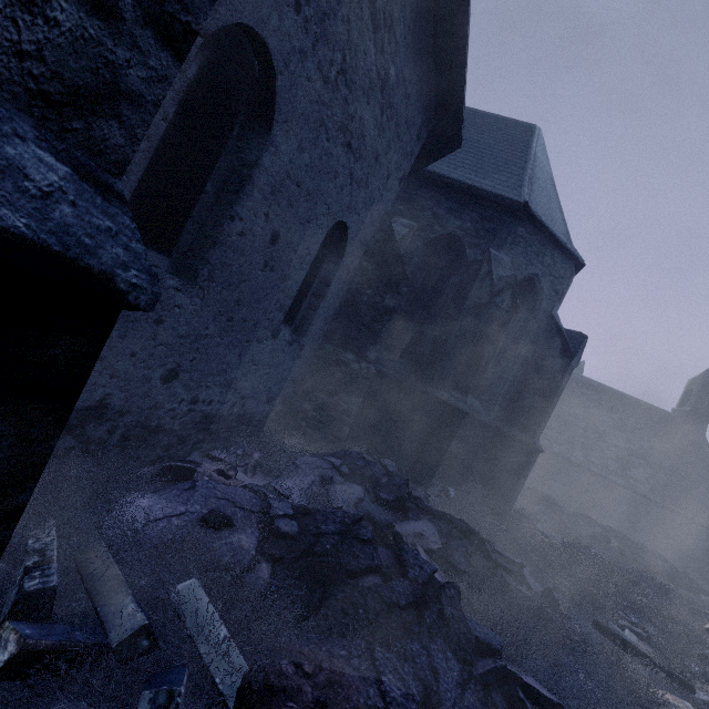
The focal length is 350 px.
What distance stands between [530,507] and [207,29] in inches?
628

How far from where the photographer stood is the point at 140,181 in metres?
2.75

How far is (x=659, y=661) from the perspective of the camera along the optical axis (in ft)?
17.2

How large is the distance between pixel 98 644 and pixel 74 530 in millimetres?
948

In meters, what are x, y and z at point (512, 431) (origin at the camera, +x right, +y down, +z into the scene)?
(4.19, 2.04, 9.41)

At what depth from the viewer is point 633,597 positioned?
7.36m

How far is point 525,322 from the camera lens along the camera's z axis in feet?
32.1

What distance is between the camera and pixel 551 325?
9.77 m

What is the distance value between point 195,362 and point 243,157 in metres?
2.19

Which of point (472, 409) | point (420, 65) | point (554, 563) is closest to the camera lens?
point (420, 65)

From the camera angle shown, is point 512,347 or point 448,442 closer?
point 448,442

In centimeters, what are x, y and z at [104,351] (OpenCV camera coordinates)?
(-204, -2, 289)

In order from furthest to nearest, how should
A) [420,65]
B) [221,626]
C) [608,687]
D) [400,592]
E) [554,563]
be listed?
[554,563]
[420,65]
[608,687]
[400,592]
[221,626]

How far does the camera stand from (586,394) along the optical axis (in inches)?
983

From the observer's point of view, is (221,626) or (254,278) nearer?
(221,626)

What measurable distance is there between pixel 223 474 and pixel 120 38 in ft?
14.4

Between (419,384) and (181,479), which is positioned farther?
(419,384)

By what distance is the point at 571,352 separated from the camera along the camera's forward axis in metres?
9.23

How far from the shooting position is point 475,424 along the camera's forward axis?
927 cm

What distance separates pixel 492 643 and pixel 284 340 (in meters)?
4.38

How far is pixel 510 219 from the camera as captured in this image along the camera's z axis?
29.9ft

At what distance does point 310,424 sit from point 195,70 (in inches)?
219

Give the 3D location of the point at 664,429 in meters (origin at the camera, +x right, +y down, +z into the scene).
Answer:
(20.55, 4.96, 23.53)
